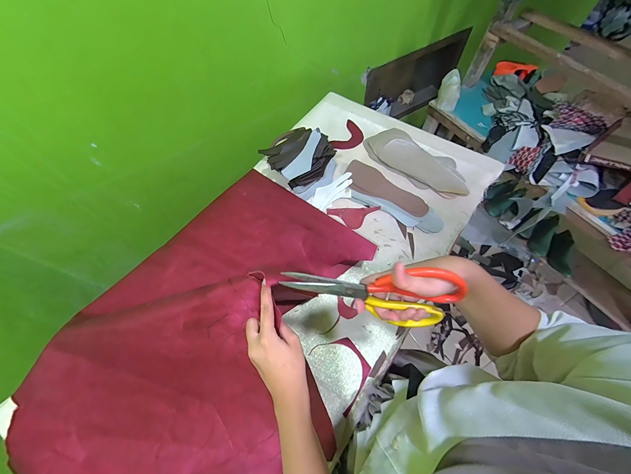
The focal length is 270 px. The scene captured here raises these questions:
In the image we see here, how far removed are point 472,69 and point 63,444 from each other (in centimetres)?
157.8

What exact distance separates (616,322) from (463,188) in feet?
3.088

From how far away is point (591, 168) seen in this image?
2.708 feet

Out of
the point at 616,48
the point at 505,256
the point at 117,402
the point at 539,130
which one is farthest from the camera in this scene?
the point at 505,256

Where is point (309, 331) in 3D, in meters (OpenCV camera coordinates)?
(-0.014, 0.210, 0.596)

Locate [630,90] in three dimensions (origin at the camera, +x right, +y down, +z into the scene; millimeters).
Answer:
(858, -399, 726)

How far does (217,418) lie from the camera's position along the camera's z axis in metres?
0.494

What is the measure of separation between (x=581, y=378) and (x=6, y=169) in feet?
4.265

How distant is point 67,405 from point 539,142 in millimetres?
1402

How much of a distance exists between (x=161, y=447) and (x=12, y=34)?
93.6cm

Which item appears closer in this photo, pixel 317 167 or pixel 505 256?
pixel 317 167

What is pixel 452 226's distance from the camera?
27.59 inches

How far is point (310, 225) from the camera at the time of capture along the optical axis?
0.671 meters

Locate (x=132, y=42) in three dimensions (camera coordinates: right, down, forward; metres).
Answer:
(-0.506, -0.536, 0.737)

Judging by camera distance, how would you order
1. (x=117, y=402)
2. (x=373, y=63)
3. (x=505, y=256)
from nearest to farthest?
(x=117, y=402) → (x=373, y=63) → (x=505, y=256)

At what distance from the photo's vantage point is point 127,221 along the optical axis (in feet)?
3.759

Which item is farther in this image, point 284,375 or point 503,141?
point 503,141

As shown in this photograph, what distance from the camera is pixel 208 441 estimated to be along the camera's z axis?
0.490 meters

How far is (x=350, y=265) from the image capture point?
64.7 centimetres

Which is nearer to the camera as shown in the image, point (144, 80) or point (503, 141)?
point (144, 80)

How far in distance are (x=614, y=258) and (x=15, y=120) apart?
1.728 metres

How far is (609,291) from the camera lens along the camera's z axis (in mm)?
1057

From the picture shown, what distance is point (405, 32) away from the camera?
1126mm
